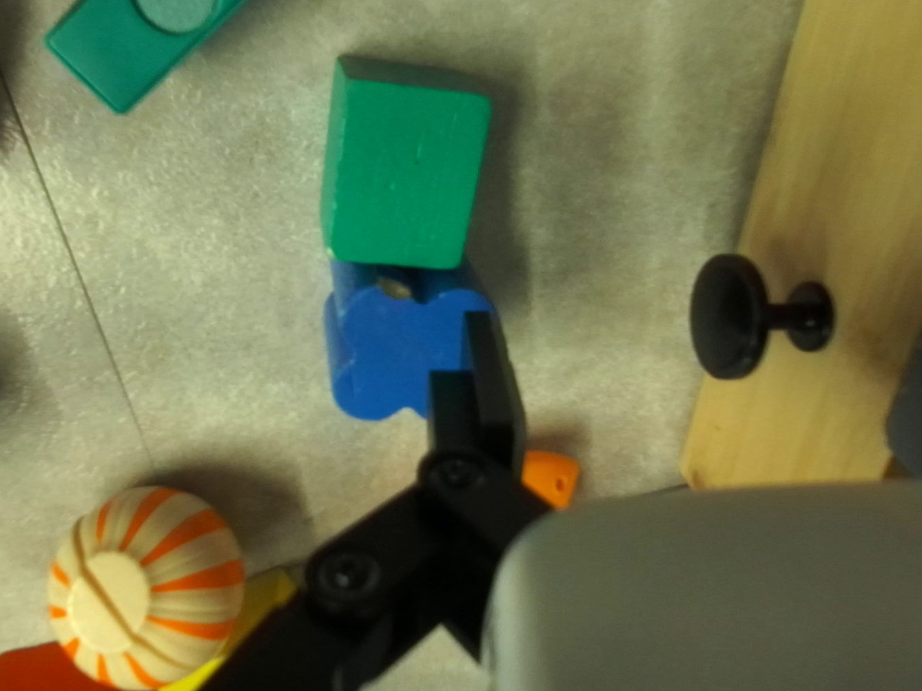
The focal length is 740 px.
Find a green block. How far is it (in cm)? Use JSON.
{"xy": [411, 113], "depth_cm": 15.3}
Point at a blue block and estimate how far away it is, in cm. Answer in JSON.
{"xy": [397, 307], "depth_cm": 16.5}
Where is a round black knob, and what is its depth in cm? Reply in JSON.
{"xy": [732, 315], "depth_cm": 17.7}
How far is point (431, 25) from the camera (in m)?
0.176
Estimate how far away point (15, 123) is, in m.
0.173
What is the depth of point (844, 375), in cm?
16.7
